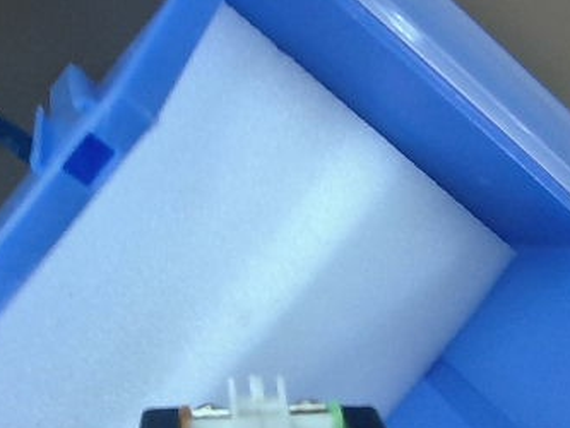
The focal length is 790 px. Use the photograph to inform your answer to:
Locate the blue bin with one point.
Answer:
(163,95)

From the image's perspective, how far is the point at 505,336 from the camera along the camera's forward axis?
0.334m

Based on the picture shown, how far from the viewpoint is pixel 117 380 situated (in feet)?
1.043

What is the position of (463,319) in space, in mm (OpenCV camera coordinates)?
(76, 45, 356)

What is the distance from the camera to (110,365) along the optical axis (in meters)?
0.315

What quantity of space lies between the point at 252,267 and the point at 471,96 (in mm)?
110

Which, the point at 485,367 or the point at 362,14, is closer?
the point at 362,14

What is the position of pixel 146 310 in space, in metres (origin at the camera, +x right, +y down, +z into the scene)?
(-0.055, 0.039, 0.314)

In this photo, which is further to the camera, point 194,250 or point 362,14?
point 194,250

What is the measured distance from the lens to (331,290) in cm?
33.5

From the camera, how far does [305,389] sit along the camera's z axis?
343 mm

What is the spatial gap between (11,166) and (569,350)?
0.723ft

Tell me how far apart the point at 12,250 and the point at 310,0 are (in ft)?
0.433

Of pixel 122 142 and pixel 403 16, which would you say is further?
pixel 403 16

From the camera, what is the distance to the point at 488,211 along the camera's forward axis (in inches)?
13.23

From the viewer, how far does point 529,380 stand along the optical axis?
0.311 m

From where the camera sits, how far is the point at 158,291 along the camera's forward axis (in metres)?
0.314

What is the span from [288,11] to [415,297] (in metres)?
0.139
